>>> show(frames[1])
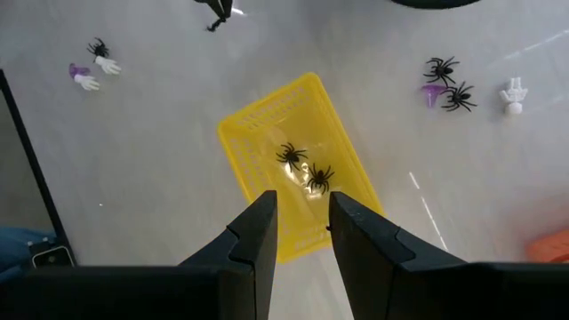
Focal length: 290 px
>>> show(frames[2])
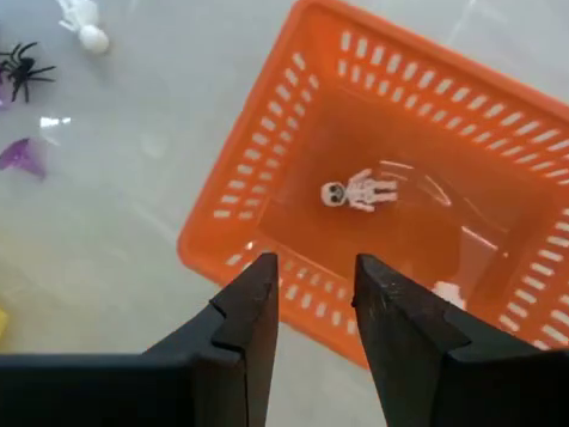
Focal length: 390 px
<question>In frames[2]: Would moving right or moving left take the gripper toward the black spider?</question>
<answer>left</answer>
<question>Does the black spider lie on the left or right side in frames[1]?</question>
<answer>right</answer>
